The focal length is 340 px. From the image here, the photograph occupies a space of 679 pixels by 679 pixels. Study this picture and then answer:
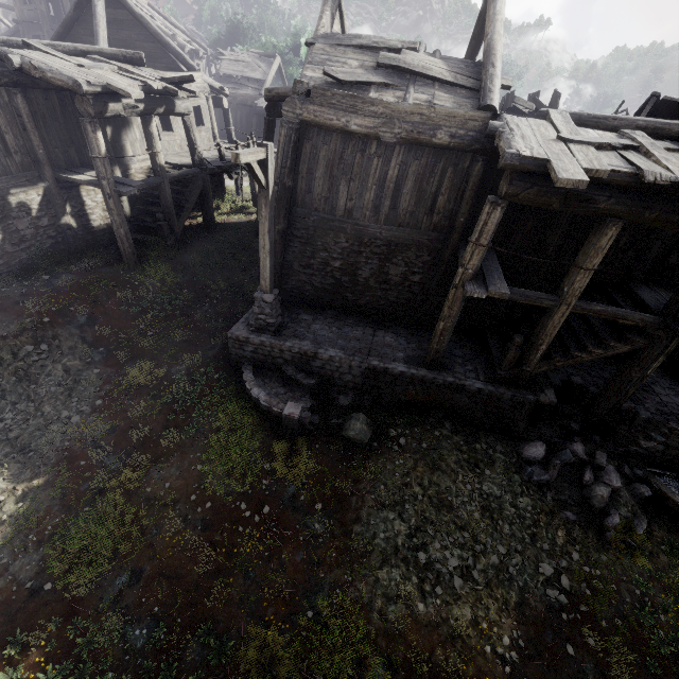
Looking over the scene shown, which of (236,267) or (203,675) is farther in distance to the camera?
(236,267)

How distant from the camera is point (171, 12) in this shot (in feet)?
177

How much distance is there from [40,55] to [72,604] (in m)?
13.5

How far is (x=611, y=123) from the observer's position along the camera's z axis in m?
8.59

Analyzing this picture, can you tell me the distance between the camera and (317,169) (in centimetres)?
916

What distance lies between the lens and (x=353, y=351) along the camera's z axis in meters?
9.62

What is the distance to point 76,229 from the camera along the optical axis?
11.8 metres

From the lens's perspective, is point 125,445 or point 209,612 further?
point 125,445

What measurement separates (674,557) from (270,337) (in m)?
10.8

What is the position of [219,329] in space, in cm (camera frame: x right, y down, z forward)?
(-398, -33, 1123)

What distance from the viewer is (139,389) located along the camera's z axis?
935cm

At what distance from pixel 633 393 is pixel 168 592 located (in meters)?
11.4

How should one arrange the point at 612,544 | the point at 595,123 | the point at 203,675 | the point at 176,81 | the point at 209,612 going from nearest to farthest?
the point at 203,675, the point at 209,612, the point at 612,544, the point at 595,123, the point at 176,81

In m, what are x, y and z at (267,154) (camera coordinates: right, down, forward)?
(-1.56, -4.04, 7.41)

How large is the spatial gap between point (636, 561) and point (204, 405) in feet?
35.0

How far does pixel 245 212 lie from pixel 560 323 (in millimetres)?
16249

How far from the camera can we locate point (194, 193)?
1391 centimetres

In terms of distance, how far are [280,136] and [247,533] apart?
9.44m

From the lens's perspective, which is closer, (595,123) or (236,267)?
(595,123)

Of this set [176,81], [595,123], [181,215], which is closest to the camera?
[595,123]

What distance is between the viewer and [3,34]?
2855 centimetres

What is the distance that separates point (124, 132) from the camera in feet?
42.1

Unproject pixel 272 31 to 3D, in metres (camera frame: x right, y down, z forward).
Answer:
(-10.54, -48.23, 53.12)
